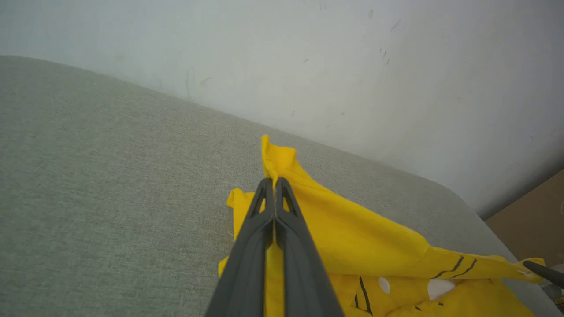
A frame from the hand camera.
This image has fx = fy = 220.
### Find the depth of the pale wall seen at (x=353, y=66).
~19.9 inches

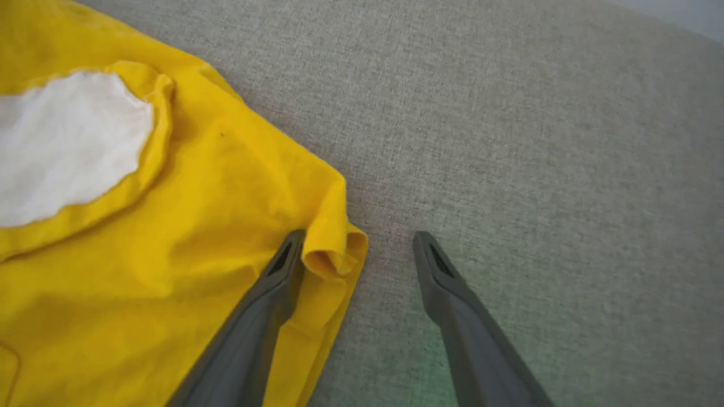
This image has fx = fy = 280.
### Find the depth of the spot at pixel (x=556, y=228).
~4.4 inches

